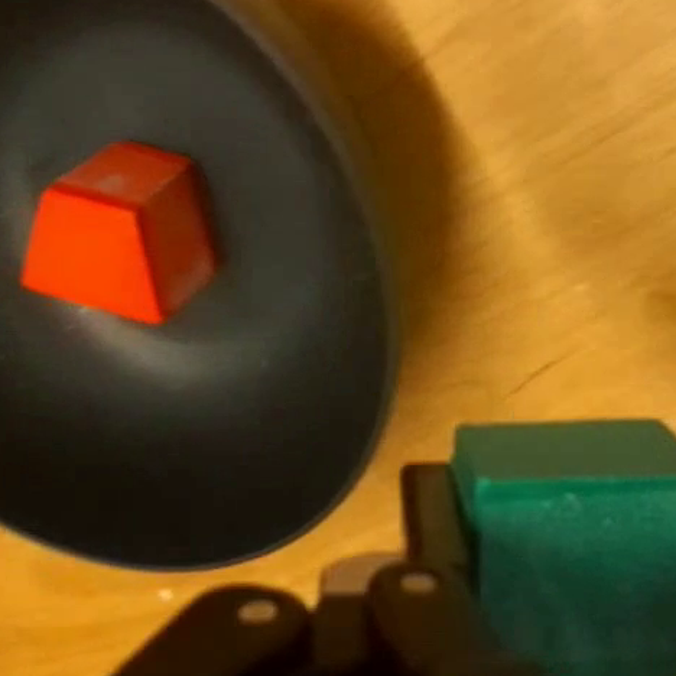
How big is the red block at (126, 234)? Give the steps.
Actual span ~ 4.5 cm
Endpoints: (104, 312), (151, 148)
Apparent span = sqrt((151 - 104)**2 + (312 - 148)**2) = 171 px
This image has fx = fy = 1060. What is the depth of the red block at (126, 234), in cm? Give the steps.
Depth = focal length * actual span / apparent span = 1060 * 4.5 / 171 = 27.9 cm
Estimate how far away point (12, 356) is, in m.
0.323
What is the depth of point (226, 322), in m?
0.312
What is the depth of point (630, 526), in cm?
14.3
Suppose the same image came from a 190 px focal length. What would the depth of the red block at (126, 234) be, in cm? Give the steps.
Depth = focal length * actual span / apparent span = 190 * 4.5 / 171 = 5.0 cm
